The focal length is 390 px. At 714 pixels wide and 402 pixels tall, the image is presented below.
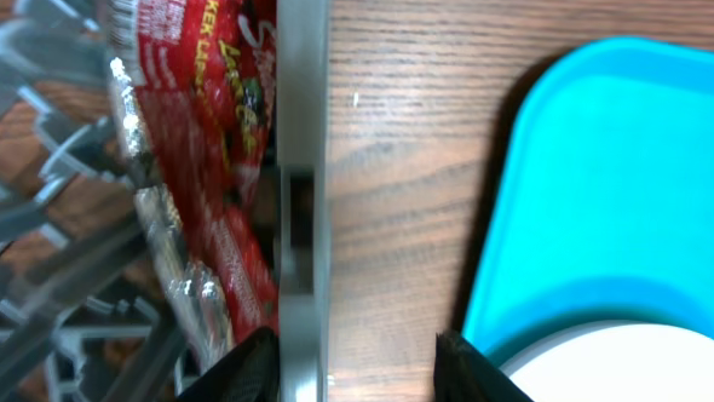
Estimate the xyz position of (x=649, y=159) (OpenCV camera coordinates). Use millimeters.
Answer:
(150, -21, 199)

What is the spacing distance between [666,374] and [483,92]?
0.189 meters

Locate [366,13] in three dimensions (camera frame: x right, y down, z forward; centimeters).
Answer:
(0.4, -8.0, 16.9)

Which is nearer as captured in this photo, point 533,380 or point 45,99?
point 45,99

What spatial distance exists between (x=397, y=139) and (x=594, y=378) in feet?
0.558

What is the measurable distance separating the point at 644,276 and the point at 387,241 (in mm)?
148

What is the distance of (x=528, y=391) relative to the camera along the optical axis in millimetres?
202

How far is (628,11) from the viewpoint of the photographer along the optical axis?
7.14 inches

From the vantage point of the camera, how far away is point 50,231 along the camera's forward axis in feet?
0.548

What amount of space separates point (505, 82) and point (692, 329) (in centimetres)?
18.9

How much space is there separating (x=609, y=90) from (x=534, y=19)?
2.04 inches

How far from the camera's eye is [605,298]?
214 mm

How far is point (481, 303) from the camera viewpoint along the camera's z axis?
0.659 ft

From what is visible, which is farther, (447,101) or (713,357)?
(713,357)

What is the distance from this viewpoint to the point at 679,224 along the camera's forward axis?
210 mm

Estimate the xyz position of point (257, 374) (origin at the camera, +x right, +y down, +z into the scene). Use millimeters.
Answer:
(-19, 34, 75)

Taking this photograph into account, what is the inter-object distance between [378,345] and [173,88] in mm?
152

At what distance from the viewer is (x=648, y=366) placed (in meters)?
0.210

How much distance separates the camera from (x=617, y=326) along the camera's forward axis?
0.666 ft

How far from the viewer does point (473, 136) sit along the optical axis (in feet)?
0.610
